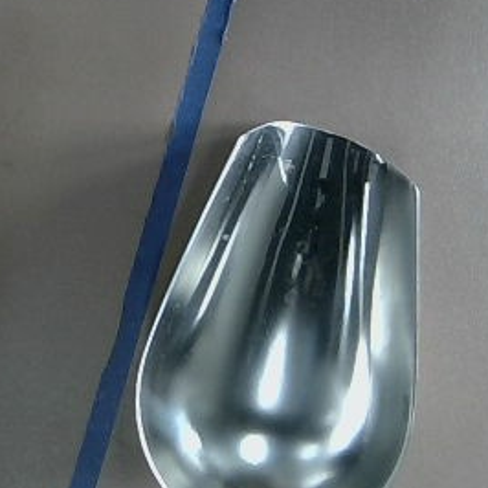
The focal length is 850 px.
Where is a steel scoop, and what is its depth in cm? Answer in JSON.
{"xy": [287, 331], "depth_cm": 30.4}
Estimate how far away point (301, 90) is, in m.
0.330
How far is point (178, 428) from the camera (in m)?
0.303
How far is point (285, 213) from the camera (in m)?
0.311
